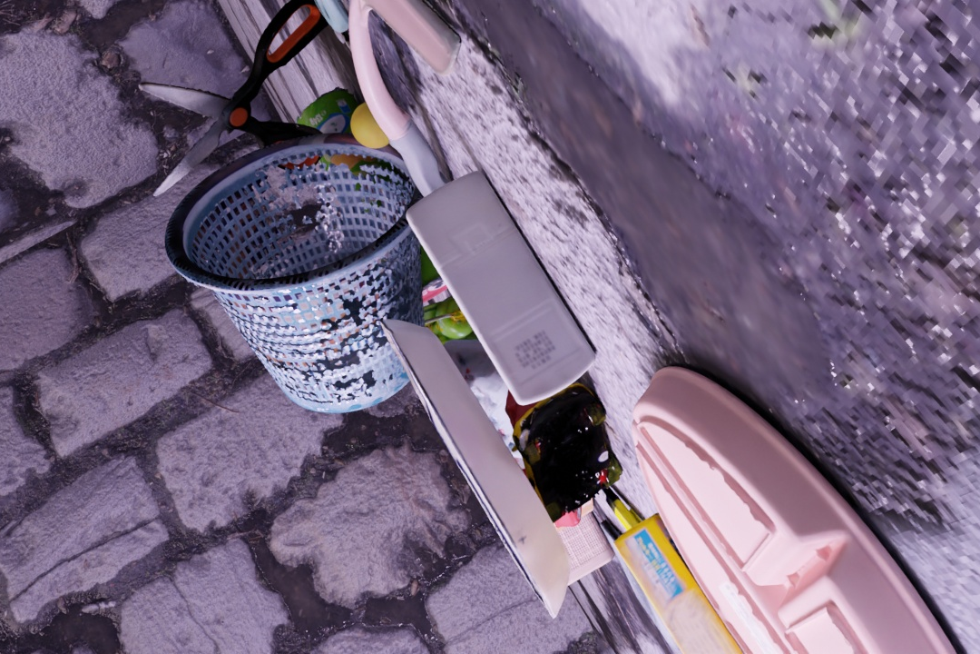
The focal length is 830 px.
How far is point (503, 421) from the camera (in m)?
0.696
